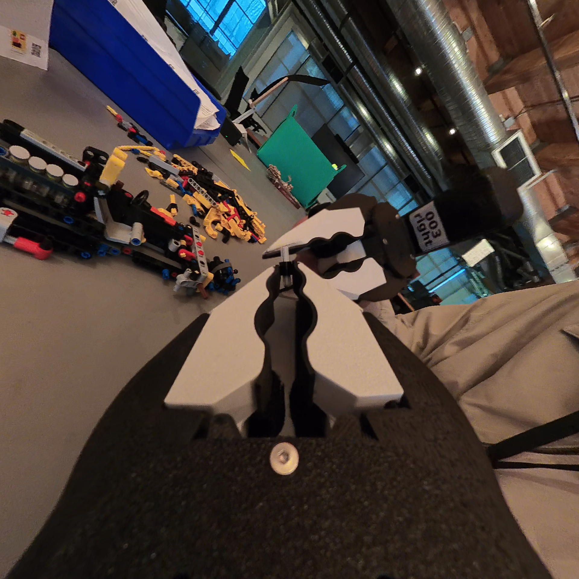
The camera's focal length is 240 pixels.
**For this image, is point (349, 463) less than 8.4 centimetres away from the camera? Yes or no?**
yes

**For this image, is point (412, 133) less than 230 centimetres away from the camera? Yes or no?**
no

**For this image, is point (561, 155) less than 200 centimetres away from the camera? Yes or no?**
no

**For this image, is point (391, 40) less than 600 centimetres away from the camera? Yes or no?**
yes

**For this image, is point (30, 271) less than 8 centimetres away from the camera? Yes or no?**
no

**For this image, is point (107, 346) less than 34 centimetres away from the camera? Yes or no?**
yes

